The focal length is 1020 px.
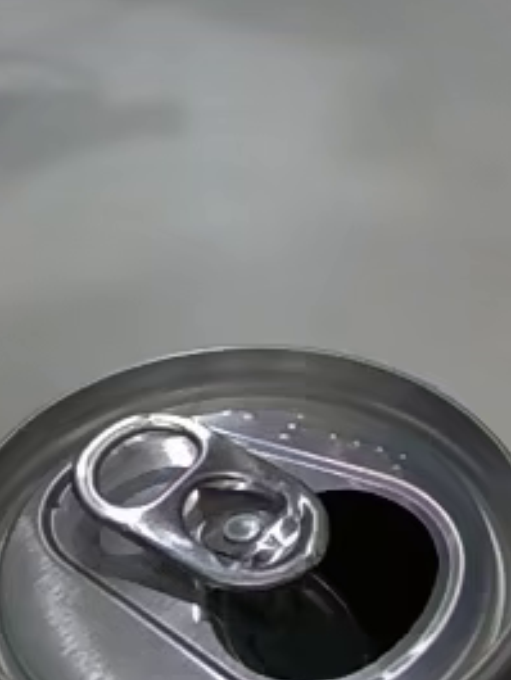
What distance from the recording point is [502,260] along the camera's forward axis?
32.1cm

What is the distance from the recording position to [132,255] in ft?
1.125

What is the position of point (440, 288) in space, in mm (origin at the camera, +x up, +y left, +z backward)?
(15, -57, -311)

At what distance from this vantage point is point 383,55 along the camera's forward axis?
1.580 ft

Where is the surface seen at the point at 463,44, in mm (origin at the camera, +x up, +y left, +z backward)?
(139, -98, -485)

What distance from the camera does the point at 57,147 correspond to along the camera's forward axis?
1.386 ft

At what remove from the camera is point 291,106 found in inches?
17.37

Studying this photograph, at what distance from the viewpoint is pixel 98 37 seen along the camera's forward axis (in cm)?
53.9

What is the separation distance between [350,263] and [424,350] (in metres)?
0.053

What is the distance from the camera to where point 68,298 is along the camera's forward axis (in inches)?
12.70

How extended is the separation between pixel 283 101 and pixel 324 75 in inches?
1.32

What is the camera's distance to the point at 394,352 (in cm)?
28.6

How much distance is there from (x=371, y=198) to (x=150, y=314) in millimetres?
100

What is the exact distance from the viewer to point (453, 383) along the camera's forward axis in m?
0.271

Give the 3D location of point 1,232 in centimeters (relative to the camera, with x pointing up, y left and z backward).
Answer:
(3.8, 9.1, -36.3)

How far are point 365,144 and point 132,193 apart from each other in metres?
0.094
